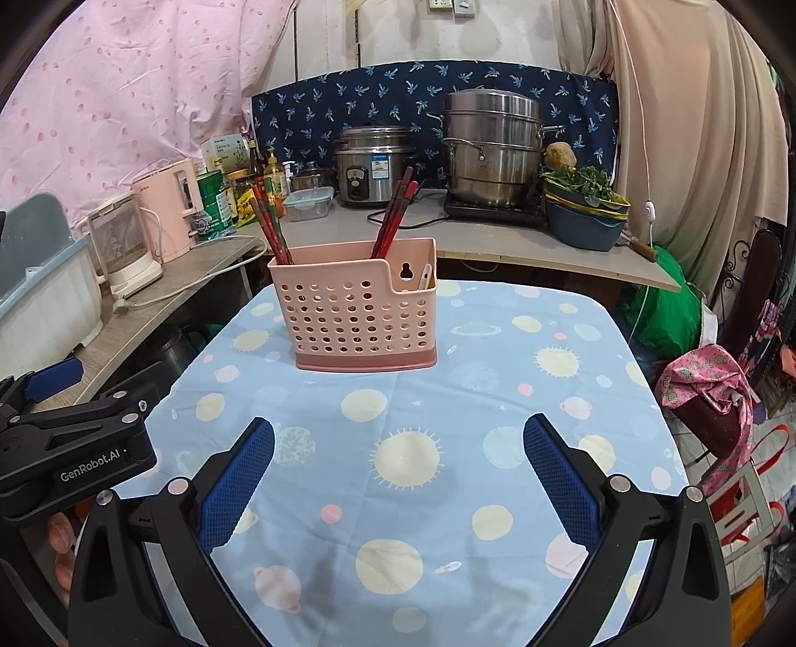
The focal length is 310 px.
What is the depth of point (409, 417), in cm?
32.1
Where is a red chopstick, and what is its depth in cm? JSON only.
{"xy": [413, 185], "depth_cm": 30.9}
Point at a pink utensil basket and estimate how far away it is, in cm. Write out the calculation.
Position in the image: (349, 317)
Endpoints: (282, 311), (435, 302)
Span in the image = sqrt((435 - 282)^2 + (311 - 302)^2) = 153 px
Real span: about 18.0 cm
Distance from the camera = focal length * real span / span in the image = 310 * 18.0 / 153 = 36.5 cm
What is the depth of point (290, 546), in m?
0.208
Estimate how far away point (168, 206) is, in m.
0.561
